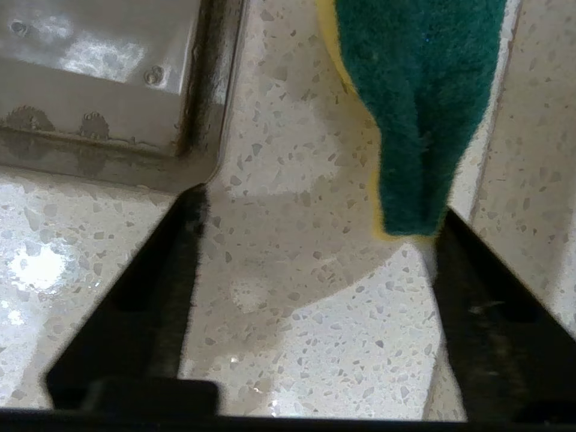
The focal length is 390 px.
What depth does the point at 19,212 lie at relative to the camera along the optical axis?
116mm

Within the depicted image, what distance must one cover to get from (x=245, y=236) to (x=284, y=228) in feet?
0.05

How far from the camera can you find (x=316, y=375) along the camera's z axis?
0.15 metres

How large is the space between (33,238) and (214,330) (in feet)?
0.22

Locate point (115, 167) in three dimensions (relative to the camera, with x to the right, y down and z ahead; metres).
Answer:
(-0.059, -0.016, 0.130)

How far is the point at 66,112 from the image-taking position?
4.95 inches

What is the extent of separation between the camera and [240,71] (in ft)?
0.43

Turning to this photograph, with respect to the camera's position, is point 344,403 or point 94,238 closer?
point 94,238

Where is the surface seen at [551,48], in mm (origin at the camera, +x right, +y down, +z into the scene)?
(96, -61, 143)

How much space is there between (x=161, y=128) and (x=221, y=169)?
0.083ft

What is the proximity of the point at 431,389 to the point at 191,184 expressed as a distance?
127 millimetres

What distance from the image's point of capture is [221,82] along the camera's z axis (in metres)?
0.13

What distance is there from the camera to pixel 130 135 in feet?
0.43

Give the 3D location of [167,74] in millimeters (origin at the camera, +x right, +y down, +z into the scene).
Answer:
(-41, -48, 132)

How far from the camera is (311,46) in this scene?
0.14 metres

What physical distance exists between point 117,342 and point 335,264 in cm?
9.3

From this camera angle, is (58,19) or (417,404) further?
(417,404)

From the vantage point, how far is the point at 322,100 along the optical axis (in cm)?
14.1

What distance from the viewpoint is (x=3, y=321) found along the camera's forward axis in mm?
118

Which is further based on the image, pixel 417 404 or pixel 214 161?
pixel 417 404
